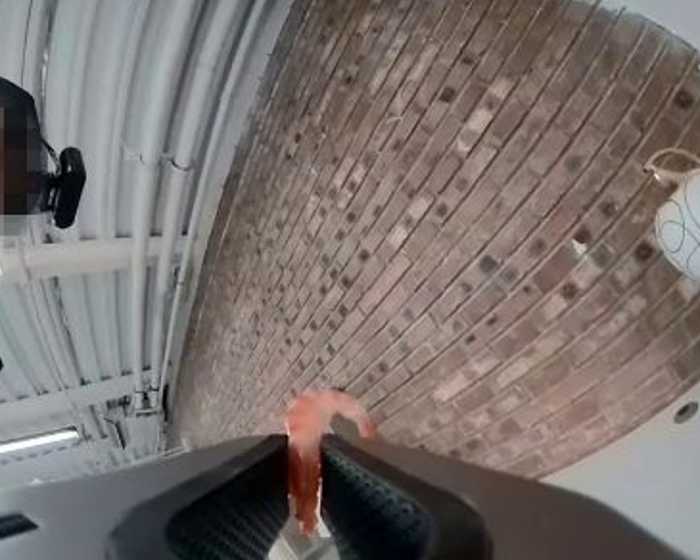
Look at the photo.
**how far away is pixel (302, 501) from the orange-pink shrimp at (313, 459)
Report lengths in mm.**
19 millimetres

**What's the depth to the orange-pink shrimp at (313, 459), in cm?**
9.8 centimetres

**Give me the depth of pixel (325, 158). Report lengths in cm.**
99.5 centimetres

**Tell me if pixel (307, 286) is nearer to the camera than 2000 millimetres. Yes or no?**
yes

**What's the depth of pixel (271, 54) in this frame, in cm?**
113.6 centimetres

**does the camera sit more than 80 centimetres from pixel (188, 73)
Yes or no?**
yes

